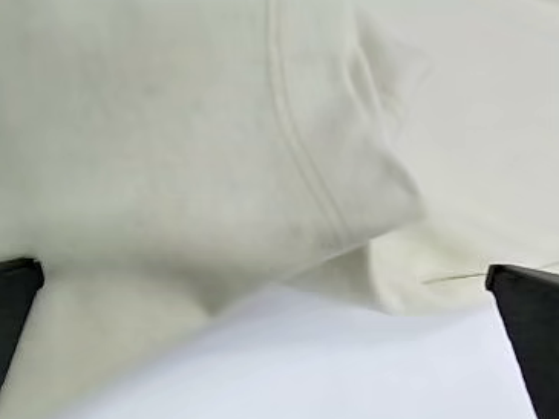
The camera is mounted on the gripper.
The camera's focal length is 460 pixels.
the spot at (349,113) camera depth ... 10.4 cm
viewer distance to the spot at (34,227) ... 9.3 cm
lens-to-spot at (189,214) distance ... 10.4 cm
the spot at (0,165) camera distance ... 9.1 cm
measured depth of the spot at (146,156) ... 10.1 cm
